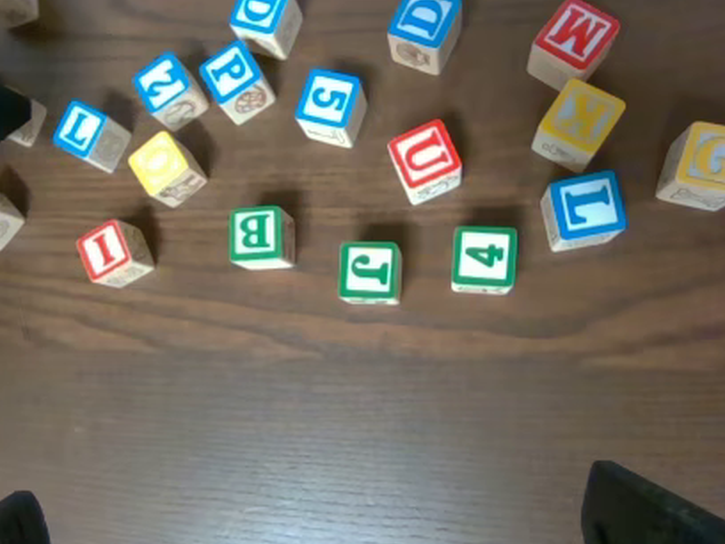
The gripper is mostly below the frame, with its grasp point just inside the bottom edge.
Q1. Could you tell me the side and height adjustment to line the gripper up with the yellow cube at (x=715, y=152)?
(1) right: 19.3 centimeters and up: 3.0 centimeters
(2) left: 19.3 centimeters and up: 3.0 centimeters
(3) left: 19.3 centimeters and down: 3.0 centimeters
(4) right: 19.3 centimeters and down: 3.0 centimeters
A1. (1)

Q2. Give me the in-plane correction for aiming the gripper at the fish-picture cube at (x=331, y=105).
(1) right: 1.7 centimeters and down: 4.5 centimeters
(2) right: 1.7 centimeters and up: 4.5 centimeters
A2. (2)

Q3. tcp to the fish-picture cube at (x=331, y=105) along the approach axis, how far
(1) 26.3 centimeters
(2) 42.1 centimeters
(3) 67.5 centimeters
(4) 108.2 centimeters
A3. (1)

